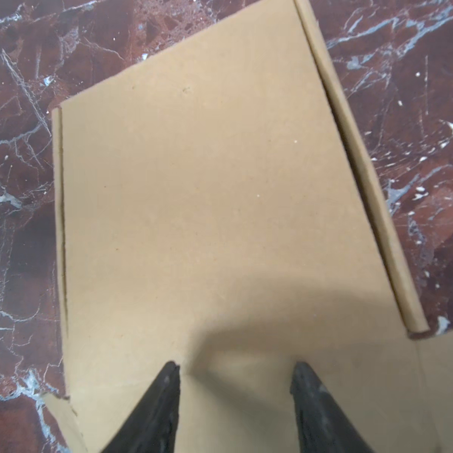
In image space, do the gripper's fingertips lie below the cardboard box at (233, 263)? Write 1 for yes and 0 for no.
1
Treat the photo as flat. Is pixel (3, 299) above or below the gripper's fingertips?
above
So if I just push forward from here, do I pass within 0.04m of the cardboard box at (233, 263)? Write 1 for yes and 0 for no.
1
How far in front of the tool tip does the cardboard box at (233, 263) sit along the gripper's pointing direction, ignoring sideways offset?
2.8cm
